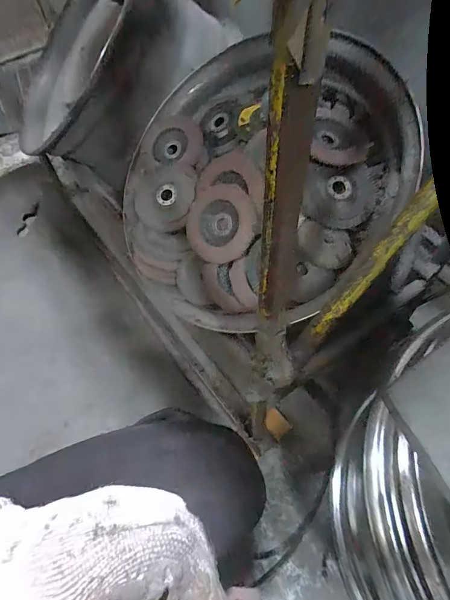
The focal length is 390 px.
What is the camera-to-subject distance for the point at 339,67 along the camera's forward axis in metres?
0.489

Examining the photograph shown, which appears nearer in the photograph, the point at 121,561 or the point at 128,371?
the point at 121,561

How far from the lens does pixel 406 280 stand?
0.563 metres

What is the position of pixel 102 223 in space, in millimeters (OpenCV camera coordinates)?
(-319, -199, 1013)

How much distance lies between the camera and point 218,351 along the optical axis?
0.741m

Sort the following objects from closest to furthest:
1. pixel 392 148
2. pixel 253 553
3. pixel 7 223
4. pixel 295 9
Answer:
1. pixel 295 9
2. pixel 392 148
3. pixel 253 553
4. pixel 7 223

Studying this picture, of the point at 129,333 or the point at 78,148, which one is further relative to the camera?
the point at 129,333

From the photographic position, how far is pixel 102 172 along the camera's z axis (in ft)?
2.349

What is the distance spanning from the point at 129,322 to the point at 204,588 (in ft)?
2.076

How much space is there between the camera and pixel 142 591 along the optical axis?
0.552ft

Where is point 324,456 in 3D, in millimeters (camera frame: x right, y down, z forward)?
(158, 249, 617)

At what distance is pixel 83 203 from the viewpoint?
0.968 meters

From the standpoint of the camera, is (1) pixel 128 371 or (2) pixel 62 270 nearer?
(1) pixel 128 371

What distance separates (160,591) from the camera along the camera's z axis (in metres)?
0.169

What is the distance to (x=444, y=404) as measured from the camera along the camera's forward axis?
210 mm

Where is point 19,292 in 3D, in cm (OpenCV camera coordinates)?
(-42.6, -1.6, 80.3)

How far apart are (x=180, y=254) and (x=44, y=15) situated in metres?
1.507

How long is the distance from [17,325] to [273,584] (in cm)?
63.8

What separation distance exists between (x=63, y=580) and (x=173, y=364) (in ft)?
1.837

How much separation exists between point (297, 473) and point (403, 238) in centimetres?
44.8

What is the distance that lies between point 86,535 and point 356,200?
422mm

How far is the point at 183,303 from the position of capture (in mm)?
504

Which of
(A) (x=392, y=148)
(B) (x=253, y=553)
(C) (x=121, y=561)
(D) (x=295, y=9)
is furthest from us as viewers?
(B) (x=253, y=553)
